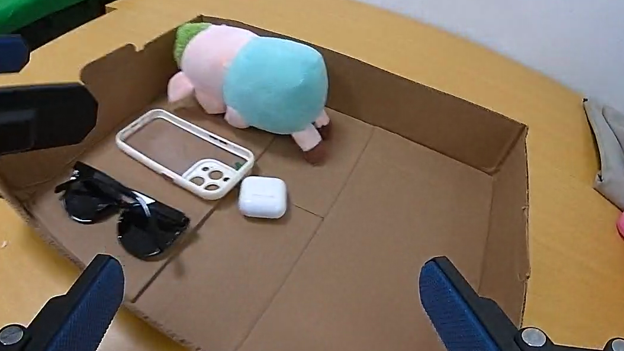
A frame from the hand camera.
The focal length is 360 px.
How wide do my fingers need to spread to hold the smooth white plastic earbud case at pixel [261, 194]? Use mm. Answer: Probably around 43 mm.
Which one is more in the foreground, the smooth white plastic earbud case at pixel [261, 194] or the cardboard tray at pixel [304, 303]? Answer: The cardboard tray sits closer.
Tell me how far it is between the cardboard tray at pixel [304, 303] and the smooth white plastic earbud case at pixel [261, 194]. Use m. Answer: About 0.106 m.
